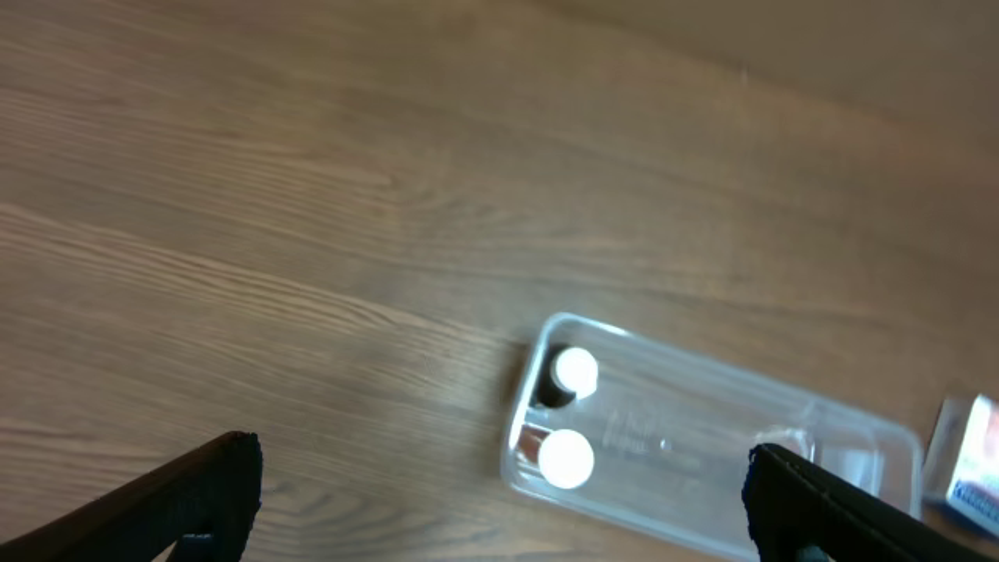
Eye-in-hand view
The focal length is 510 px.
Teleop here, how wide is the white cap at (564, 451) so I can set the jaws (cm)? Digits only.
3.4
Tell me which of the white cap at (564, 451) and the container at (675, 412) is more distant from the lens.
container
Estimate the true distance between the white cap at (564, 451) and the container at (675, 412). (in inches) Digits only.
8.1
